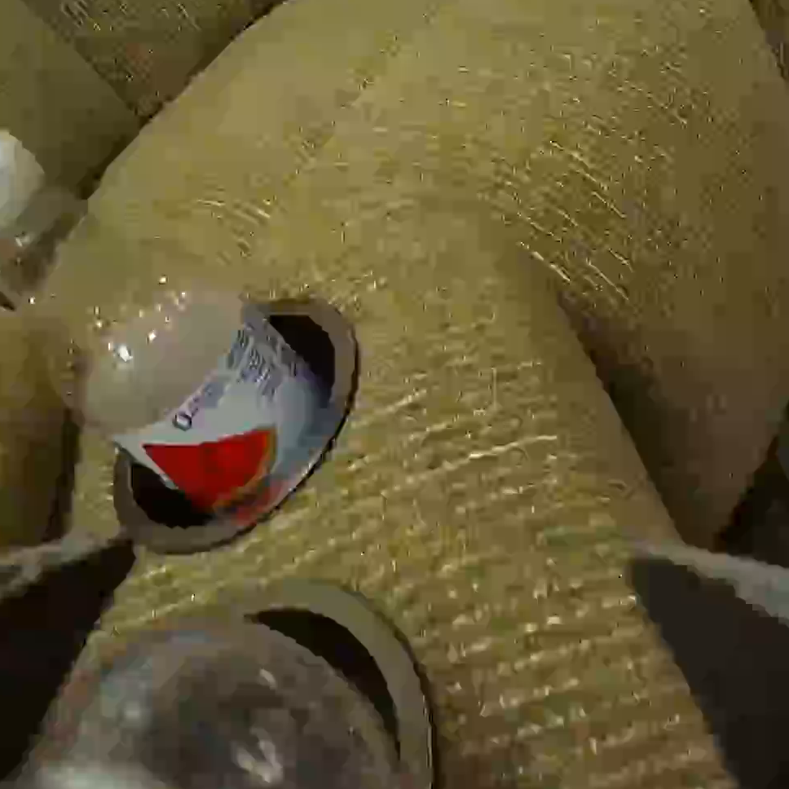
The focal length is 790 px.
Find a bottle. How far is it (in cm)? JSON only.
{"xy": [165, 363], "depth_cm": 23.9}
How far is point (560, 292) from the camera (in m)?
0.42
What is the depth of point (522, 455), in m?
0.22
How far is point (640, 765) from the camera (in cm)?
15.7
